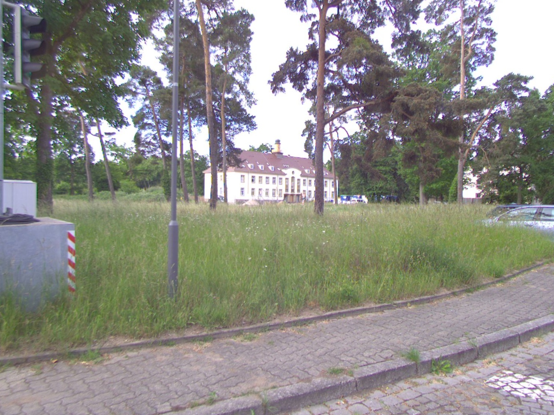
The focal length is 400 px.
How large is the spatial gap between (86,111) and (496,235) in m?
15.6

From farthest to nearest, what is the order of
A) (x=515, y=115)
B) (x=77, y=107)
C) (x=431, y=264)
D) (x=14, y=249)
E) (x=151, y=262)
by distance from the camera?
(x=515, y=115) → (x=77, y=107) → (x=431, y=264) → (x=151, y=262) → (x=14, y=249)

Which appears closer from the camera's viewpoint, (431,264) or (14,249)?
(14,249)

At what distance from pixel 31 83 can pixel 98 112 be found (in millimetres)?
13053

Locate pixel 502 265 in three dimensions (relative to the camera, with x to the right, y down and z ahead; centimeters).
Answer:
(414, 103, 729)

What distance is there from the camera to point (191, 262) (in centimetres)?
620

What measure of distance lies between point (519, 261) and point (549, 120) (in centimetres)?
6628

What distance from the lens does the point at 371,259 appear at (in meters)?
6.26

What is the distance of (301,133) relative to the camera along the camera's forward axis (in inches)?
2669

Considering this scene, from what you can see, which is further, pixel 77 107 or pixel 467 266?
pixel 77 107

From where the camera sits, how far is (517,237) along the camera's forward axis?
31.5ft

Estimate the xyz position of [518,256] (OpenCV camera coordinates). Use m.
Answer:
(5.09, 0.99, 8.34)

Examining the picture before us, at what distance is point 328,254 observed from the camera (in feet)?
20.0

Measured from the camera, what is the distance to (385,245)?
6536mm

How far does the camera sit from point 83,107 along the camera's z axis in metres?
16.4

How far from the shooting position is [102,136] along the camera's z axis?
50.8m

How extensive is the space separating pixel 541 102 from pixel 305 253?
2378 inches

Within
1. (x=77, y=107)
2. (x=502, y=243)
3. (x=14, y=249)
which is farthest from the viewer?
(x=77, y=107)

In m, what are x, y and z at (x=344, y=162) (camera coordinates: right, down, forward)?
(3.22, -2.06, 18.92)

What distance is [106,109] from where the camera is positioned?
1723 cm

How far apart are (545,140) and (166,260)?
7469 cm

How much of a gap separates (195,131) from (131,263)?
53.1 metres

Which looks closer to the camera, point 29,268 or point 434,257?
point 29,268
